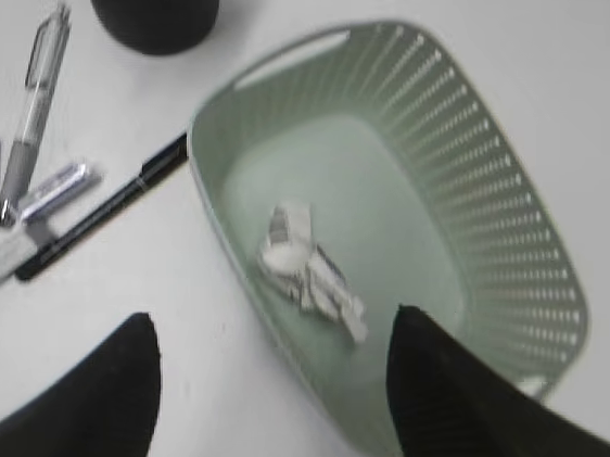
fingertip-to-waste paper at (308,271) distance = 20 cm
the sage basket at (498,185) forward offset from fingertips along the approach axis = 18 cm
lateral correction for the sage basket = right
